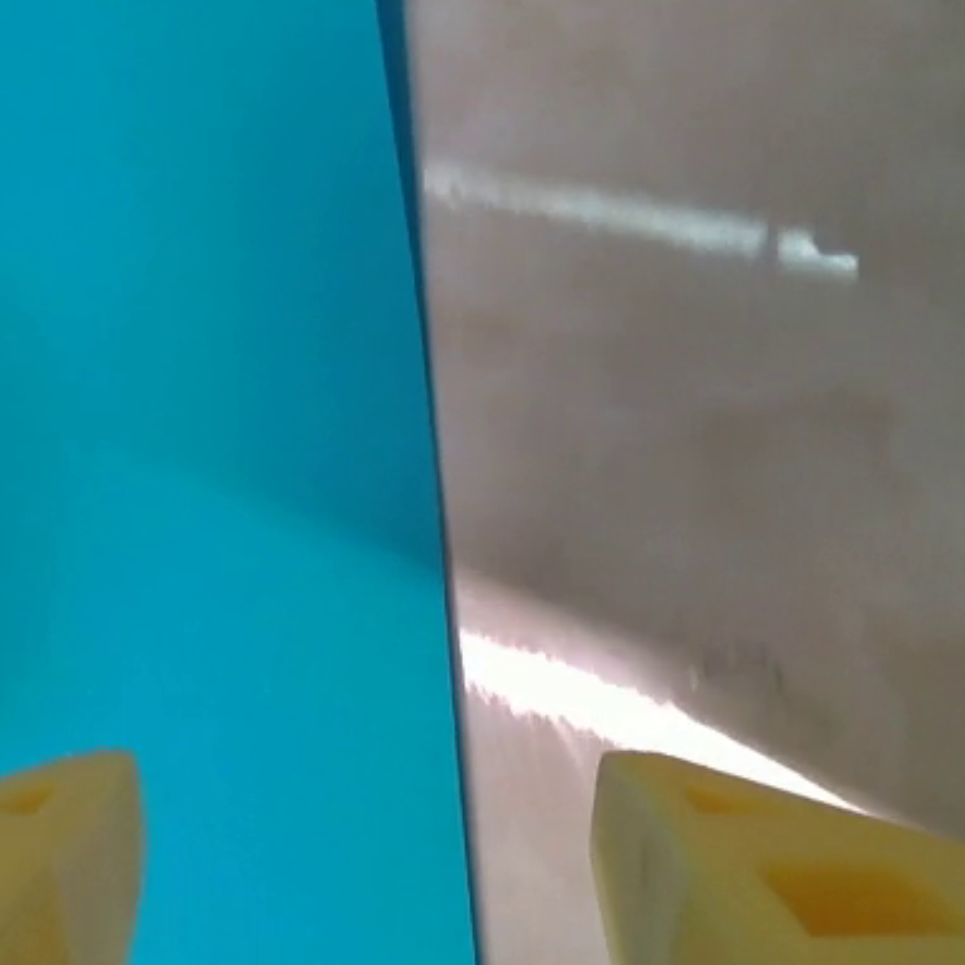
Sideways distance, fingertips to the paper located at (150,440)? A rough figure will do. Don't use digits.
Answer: Three centimetres to the left
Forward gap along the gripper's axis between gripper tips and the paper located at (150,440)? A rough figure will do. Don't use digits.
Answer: Five centimetres
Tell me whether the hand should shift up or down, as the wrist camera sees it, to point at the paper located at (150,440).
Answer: Up
